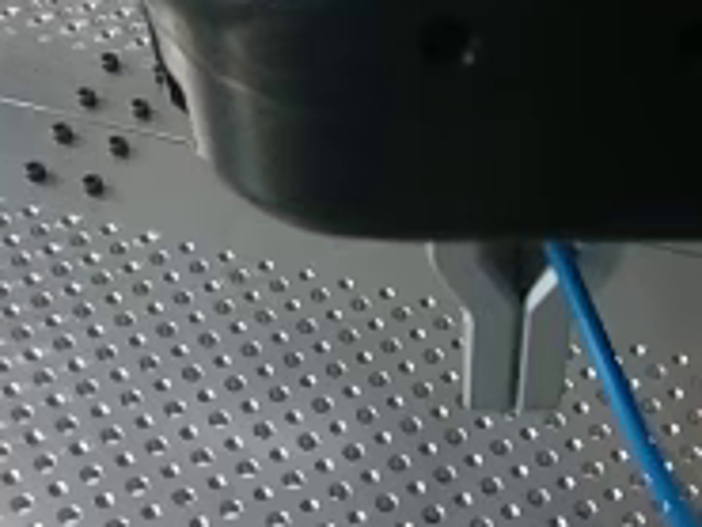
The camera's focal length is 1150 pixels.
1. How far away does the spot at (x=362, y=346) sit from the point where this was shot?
0.523 meters
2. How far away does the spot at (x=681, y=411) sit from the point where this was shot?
0.500 meters
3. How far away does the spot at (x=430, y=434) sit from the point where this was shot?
0.492 meters
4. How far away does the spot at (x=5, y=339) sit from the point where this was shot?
0.524 meters
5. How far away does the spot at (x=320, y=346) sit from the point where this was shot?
0.524 meters
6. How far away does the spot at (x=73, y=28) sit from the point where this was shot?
0.673 meters
